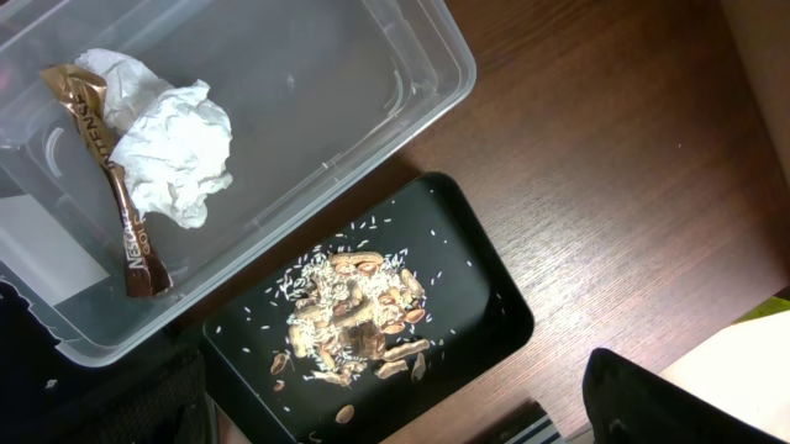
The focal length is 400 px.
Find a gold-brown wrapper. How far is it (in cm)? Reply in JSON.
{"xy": [78, 86], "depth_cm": 26.9}
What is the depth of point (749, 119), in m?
0.42
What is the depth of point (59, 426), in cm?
5.9
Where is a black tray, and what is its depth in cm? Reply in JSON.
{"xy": [475, 306], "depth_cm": 39.8}
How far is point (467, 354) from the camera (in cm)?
40.1
